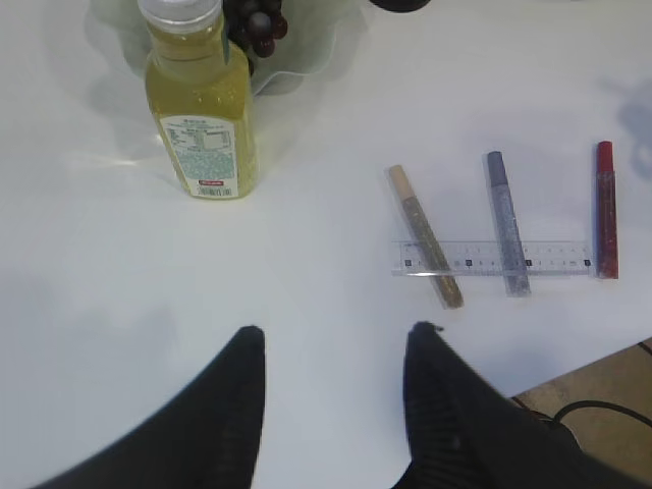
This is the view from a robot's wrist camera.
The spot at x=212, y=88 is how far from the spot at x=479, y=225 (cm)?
Roughly 25.4 cm
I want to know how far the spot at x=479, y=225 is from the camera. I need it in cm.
Roughly 42.9 cm
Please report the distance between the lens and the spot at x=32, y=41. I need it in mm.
Roughly 451 mm
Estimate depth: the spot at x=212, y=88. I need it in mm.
Roughly 288 mm
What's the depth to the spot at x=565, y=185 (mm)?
Roughly 452 mm
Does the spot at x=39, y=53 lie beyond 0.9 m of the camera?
No
